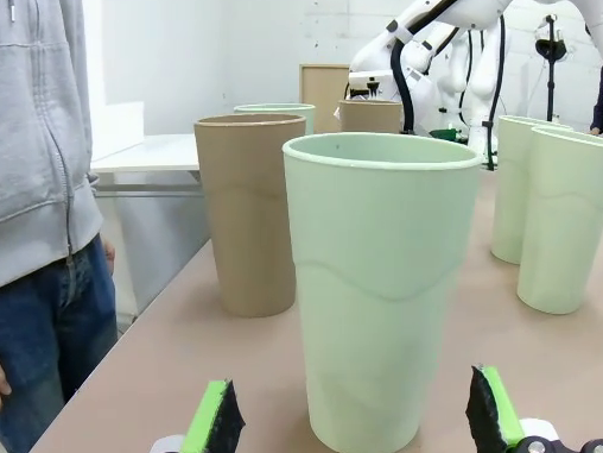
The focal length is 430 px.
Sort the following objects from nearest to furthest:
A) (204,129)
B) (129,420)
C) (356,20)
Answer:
(129,420) → (204,129) → (356,20)

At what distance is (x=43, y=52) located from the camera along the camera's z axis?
439 mm

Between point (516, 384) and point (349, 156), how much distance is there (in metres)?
0.193

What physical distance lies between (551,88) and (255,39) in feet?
7.900

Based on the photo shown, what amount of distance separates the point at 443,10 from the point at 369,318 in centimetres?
69.2

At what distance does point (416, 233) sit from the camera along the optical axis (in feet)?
0.530

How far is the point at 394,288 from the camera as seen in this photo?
171 millimetres

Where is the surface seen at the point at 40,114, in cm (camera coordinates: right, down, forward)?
(-31.8, -14.1, 45.0)

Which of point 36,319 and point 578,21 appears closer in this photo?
point 36,319

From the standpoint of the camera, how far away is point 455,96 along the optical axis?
2.618m

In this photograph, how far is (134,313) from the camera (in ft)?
6.948

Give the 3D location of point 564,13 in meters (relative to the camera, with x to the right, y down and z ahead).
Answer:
(2.181, -1.831, 2.834)

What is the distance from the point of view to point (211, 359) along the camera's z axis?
0.301 m

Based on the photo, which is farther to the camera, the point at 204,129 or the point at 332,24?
the point at 332,24

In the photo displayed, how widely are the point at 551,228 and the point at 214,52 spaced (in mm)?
3150

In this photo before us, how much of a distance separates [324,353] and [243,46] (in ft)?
11.889

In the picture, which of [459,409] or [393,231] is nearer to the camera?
[393,231]

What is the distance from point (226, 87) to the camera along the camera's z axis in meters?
3.394

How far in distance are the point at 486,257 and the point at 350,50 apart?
329.4 cm

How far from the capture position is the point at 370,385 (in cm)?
19.2

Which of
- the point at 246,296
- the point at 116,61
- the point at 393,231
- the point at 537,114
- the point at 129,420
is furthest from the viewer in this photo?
the point at 537,114

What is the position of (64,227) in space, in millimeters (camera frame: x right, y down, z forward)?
(-302, -3, 493)

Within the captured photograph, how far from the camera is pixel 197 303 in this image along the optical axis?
38.1 cm
